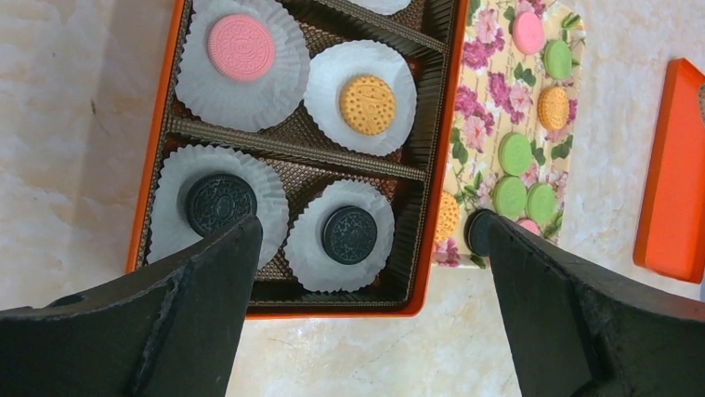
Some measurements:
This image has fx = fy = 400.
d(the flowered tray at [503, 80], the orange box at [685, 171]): 17.2 inches
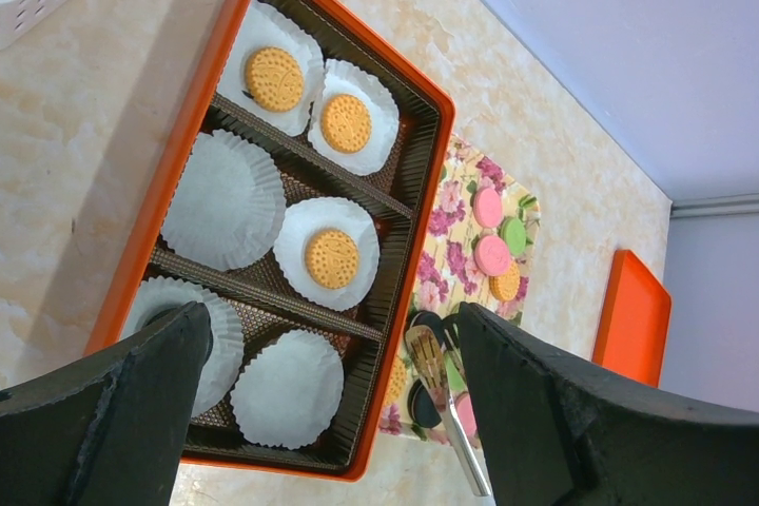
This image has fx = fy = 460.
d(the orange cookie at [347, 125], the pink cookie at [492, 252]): 8.7 inches
